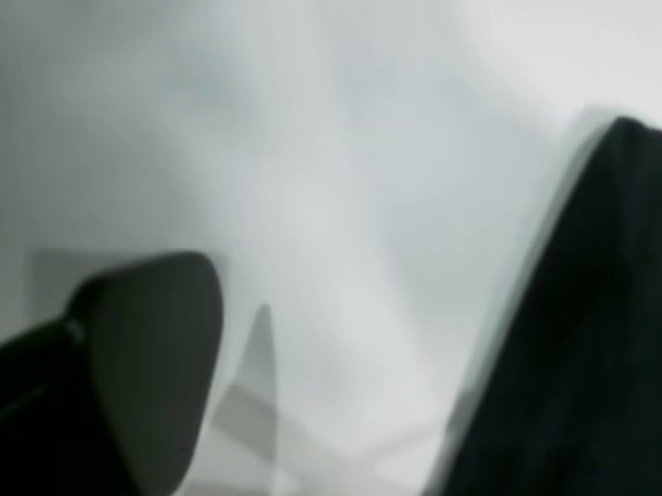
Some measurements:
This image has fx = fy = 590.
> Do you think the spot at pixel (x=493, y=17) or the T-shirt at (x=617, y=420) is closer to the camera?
T-shirt at (x=617, y=420)
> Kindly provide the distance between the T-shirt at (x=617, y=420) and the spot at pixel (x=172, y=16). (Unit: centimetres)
16.1
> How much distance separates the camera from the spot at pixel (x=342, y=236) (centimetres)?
15.9
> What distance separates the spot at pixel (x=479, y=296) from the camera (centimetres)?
14.8
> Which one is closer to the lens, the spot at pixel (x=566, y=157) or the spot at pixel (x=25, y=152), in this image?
spot at pixel (x=566, y=157)
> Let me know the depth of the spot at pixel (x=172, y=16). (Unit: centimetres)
18.0
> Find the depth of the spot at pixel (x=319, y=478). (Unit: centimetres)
15.2
